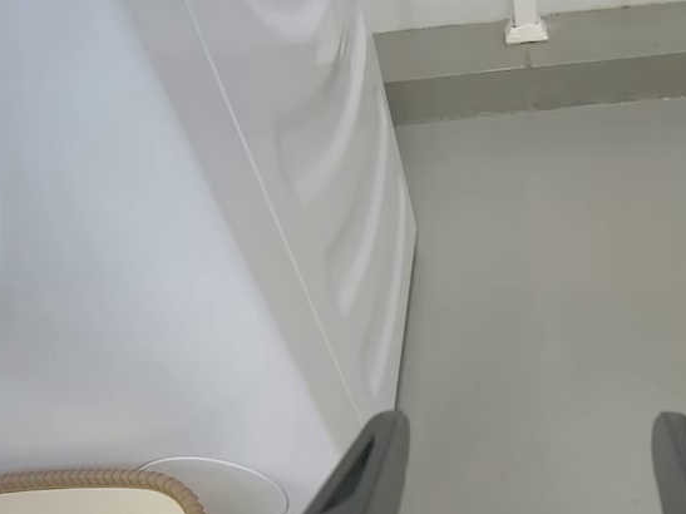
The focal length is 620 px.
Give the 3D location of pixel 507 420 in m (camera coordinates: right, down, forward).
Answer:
(0.142, 0.146, 0.527)

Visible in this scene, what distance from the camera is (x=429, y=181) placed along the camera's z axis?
0.90 m

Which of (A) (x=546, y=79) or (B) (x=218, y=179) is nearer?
(B) (x=218, y=179)

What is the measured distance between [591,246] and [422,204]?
0.25 meters

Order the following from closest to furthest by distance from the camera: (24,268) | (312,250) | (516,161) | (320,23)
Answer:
(24,268) → (312,250) → (320,23) → (516,161)

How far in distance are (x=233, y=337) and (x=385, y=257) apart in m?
0.26

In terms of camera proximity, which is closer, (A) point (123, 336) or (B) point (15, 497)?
(A) point (123, 336)

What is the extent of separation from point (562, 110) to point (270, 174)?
74.4 cm

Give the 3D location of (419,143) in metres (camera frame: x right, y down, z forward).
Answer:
(0.118, -0.175, 0.988)

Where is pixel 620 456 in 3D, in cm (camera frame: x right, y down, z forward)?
(22.3, 16.5, 46.1)

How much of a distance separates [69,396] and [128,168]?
17.7 cm

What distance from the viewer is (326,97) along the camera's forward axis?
46.7 centimetres

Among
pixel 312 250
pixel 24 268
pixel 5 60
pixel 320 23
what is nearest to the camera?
pixel 5 60

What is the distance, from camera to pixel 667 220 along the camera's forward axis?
0.68m

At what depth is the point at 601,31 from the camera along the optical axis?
1002 millimetres

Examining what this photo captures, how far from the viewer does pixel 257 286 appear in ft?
1.07

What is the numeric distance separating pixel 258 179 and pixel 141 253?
2.58 inches

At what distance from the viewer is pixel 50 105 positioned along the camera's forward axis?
28.3cm

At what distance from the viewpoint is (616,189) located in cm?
75.6

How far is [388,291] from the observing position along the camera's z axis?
0.58 m

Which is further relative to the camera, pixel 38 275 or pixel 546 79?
pixel 546 79

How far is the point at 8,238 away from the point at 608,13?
105.3 centimetres

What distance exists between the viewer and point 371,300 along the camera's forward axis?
51.6 cm
